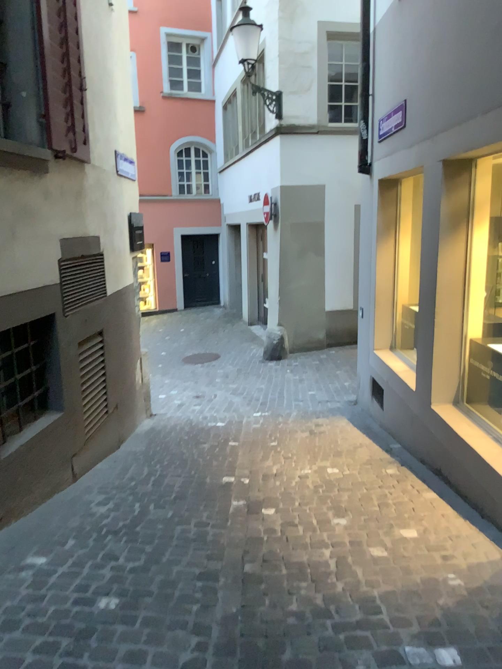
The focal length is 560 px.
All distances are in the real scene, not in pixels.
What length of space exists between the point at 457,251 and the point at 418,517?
1838 millimetres

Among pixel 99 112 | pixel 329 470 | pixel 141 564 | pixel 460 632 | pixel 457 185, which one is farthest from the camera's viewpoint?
pixel 99 112

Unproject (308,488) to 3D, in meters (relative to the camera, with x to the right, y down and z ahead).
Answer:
(0.40, 1.10, 3.77)

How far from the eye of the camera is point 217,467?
428 cm

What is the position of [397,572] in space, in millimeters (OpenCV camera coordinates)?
(686, 1141, 2584)

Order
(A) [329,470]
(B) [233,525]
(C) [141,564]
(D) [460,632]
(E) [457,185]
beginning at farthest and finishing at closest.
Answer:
(A) [329,470]
(E) [457,185]
(B) [233,525]
(C) [141,564]
(D) [460,632]

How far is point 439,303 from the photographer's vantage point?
4.03 m

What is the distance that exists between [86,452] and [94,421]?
11.2 inches

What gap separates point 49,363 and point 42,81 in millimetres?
1802

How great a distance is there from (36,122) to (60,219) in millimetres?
605

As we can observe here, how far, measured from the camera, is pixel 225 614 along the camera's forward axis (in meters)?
2.31

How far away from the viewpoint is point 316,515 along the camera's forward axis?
3307 mm

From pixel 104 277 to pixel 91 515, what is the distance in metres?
2.03

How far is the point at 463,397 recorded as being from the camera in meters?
4.02

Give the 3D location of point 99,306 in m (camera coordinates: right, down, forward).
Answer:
(-1.21, -0.17, 4.47)

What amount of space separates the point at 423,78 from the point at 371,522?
3090 millimetres

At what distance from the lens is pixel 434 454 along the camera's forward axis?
13.1ft

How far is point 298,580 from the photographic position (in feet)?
8.41

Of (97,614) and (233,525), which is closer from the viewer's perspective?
(97,614)

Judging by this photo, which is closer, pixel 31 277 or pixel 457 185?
pixel 31 277

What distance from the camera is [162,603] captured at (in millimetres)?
2352

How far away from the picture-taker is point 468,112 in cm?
325
